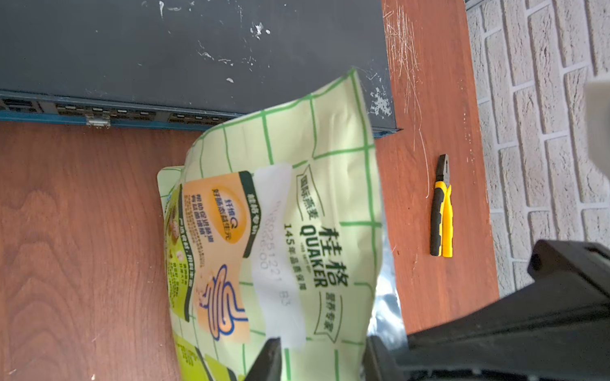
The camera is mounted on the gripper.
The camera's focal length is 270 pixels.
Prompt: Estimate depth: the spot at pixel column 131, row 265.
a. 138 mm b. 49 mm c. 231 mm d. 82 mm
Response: c.

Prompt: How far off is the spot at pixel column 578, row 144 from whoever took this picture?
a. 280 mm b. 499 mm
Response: b.

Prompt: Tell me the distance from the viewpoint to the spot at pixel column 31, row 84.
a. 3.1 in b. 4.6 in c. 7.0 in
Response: c.

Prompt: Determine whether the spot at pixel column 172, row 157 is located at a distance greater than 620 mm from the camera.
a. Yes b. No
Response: b.

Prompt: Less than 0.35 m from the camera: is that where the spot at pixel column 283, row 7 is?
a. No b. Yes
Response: b.

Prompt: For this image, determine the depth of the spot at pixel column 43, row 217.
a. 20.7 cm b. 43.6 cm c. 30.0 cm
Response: a.

